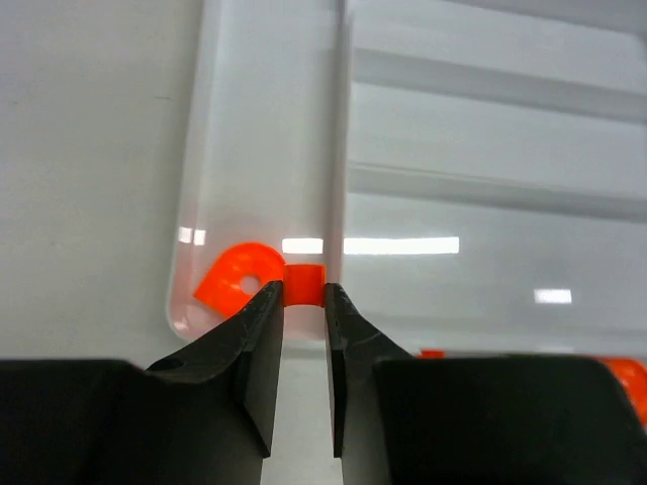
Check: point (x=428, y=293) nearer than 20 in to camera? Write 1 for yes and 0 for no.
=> 1
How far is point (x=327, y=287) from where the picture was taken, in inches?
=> 5.4
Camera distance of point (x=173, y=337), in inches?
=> 9.2
